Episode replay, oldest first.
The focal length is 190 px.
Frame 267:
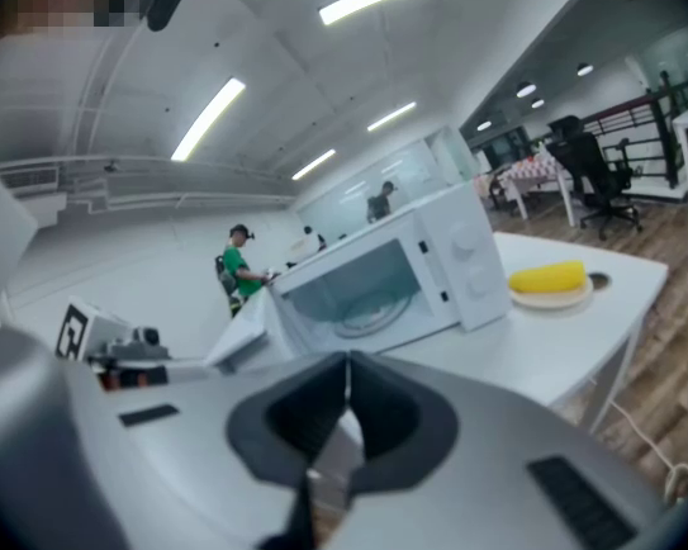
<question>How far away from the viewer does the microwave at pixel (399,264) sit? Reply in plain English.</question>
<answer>The range from the camera to the microwave at pixel (399,264) is 1.8 feet.</answer>
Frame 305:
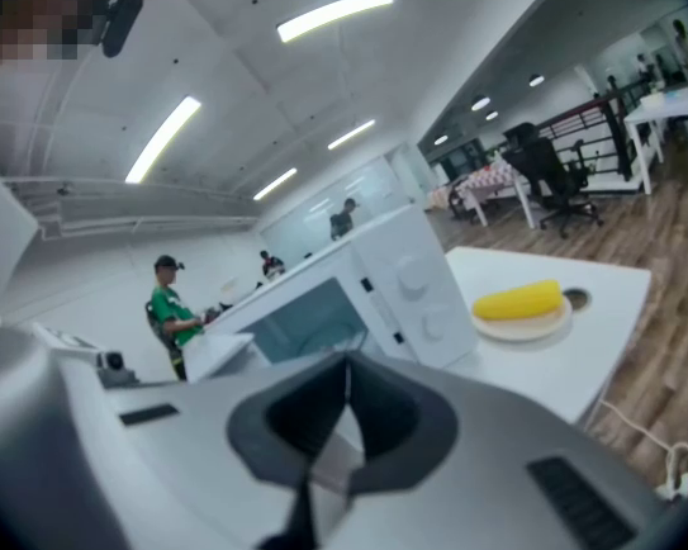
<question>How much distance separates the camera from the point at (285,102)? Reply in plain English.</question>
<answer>Measured from the camera, the point at (285,102) is 8.8 feet away.</answer>
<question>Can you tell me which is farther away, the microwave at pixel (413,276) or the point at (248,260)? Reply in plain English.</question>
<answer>Of the microwave at pixel (413,276) and the point at (248,260), the one sitting further away is the point at (248,260).</answer>
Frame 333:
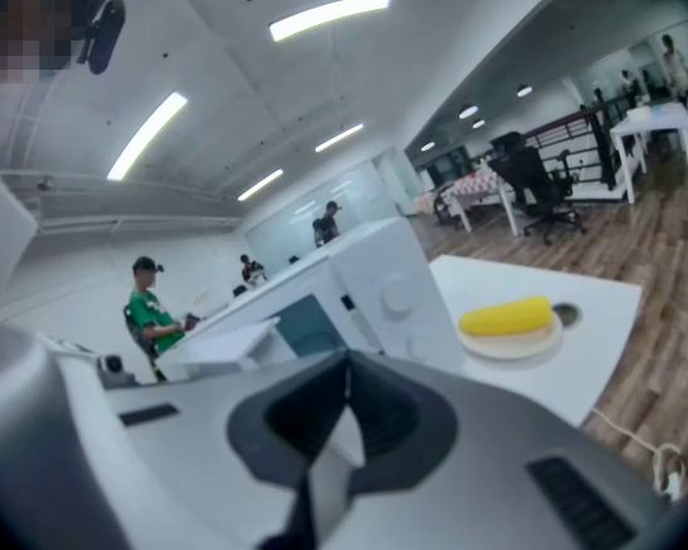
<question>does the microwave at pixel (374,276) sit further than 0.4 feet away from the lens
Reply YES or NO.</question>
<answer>YES</answer>
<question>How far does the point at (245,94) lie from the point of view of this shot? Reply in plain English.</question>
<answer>In this image, the depth of the point at (245,94) is roughly 6.8 feet.</answer>
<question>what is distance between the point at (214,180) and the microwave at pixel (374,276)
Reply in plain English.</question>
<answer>Measured point to point, the point at (214,180) and the microwave at pixel (374,276) are 18.2 feet apart.</answer>
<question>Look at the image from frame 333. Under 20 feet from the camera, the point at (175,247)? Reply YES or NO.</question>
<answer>YES</answer>
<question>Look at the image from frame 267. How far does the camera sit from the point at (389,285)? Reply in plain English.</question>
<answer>The point at (389,285) sits 1.9 feet from the camera.</answer>
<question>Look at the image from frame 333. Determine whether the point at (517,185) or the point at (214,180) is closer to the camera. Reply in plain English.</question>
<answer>Of the point at (517,185) and the point at (214,180), nearest the camera position is the point at (517,185).</answer>
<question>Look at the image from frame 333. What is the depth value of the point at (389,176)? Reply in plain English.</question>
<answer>Seen from the camera, the point at (389,176) lies at a depth of 15.9 feet.</answer>
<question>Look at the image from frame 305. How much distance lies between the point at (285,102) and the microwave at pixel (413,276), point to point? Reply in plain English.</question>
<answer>Between the point at (285,102) and the microwave at pixel (413,276), the distance is 13.9 feet.</answer>
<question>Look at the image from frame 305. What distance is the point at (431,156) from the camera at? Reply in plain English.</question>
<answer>The camera sees the point at (431,156) at a depth of 15.2 feet.</answer>
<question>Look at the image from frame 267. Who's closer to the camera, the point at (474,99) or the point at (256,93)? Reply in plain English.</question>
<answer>Of the point at (474,99) and the point at (256,93), the camera is closer to the point at (256,93).</answer>
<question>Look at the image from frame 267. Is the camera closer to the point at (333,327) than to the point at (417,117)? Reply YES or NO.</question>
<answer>YES</answer>
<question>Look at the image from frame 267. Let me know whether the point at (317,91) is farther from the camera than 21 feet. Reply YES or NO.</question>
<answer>NO</answer>
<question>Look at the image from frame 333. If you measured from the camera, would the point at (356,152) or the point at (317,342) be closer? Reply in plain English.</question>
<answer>Measured from the camera, the closer of the point at (356,152) and the point at (317,342) is the point at (317,342).</answer>
